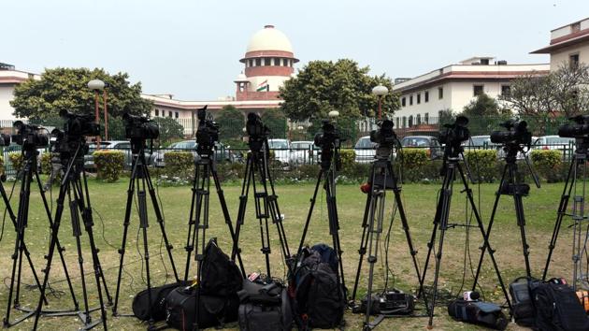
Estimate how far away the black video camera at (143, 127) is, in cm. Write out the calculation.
Opposite edges: (124, 126), (158, 126)
Physical size ≈ 30.5 cm
Size in pixels = 158 - 124 = 34 px
Focal length ≈ 490 px
Distance from the camera = focal length × physical size / size in pixels = 490 × 30.5 / 34 = 439.6 cm
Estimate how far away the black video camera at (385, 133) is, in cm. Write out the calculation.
Opposite edges: (385, 118), (385, 147)
Physical size ≈ 25.6 cm
Size in pixels = 147 - 118 = 29 px
Distance from the camera = focal length × physical size / size in pixels = 490 × 25.6 / 29 = 432.6 cm
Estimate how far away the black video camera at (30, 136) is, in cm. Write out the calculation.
Opposite edges: (13, 125), (48, 135)
Physical size ≈ 34.3 cm
Size in pixels = √((48 - 13)² + (135 - 125)²) = 36 px
Distance from the camera = focal length × physical size / size in pixels = 490 × 34.3 / 36 = 466.9 cm
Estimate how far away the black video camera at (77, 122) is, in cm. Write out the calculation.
Opposite edges: (62, 117), (99, 124)
Physical size ≈ 32.4 cm
Size in pixels = √((99 - 62)² + (124 - 117)²) = 38 px
Distance from the camera = focal length × physical size / size in pixels = 490 × 32.4 / 38 = 417.8 cm
